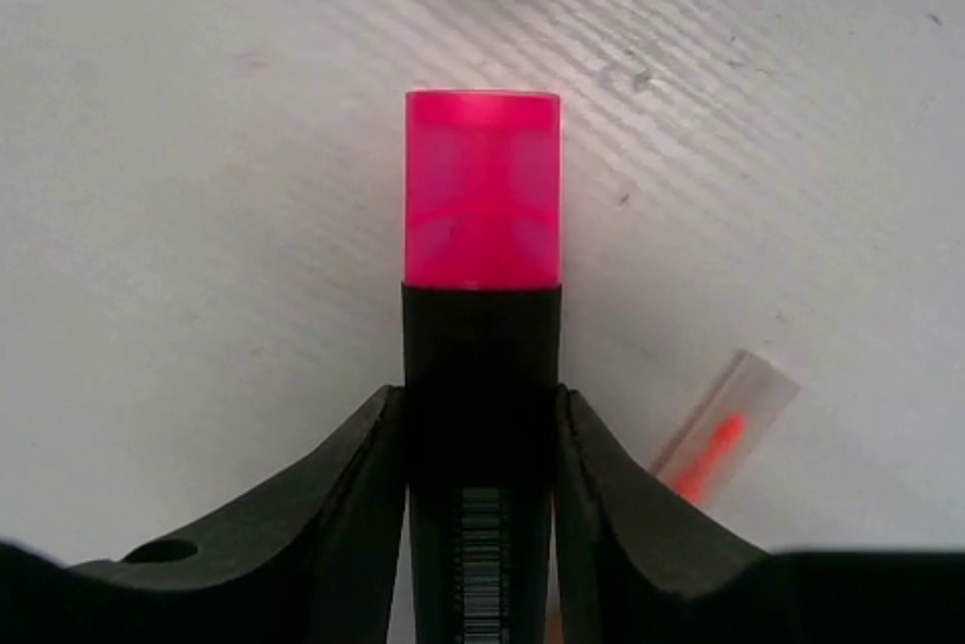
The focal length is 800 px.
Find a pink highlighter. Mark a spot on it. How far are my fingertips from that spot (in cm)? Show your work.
Where the fingertips would meet: at (481, 408), depth ~ 14.9 cm
Pink highlighter: at (481, 286), depth ~ 13.2 cm
Forward = object depth - fingertip depth = 13.2 - 14.9 = -1.7 cm
Right of the fingertips ~ 0.1 cm
Down from the fingertips ~ -2.2 cm
Distance = sqrt(forward**2 + right**2 + down**2) = sqrt((-1.7)**2 + 0.1**2 + (-2.2)**2) = 2.8 cm
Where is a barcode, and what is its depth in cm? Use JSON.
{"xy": [481, 547], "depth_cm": 13.9}
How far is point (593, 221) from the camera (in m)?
0.159
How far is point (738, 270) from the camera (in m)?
0.161
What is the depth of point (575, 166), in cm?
15.7
